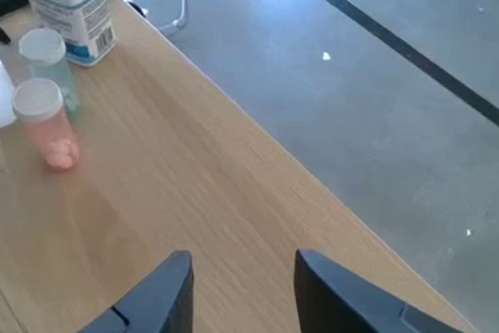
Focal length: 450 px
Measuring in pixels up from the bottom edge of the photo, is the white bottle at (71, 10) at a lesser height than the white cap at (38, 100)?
No.
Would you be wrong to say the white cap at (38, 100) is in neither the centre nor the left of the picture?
Yes.
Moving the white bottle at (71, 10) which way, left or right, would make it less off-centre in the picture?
Right.
